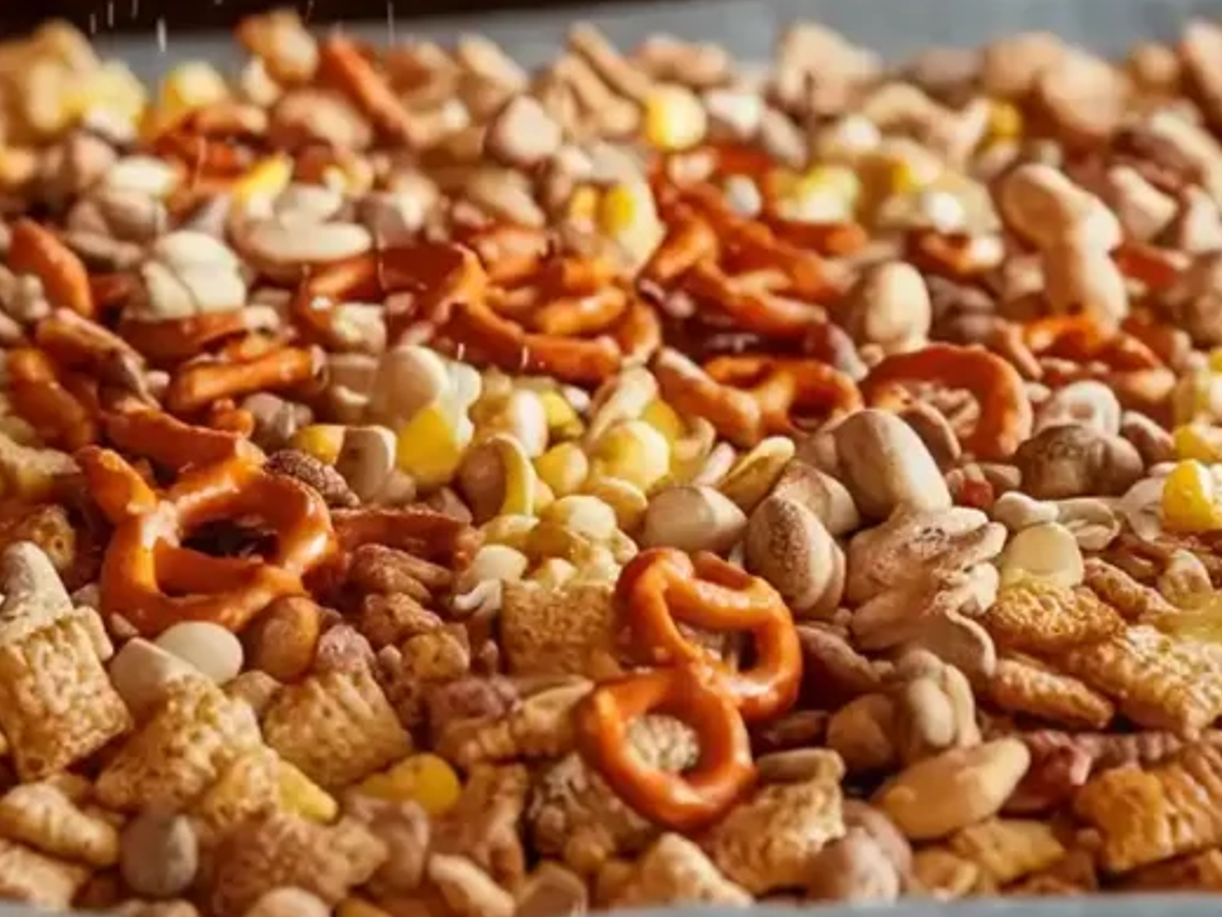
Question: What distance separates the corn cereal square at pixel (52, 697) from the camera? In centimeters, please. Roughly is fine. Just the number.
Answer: 56

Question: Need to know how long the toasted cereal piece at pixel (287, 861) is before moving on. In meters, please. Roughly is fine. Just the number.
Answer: 0.02

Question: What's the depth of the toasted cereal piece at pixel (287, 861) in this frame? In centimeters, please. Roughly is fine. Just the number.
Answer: 53

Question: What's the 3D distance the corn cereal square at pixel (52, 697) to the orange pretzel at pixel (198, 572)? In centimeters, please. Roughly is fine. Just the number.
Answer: 5

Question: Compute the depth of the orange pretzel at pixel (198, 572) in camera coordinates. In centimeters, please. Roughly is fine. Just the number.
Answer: 60

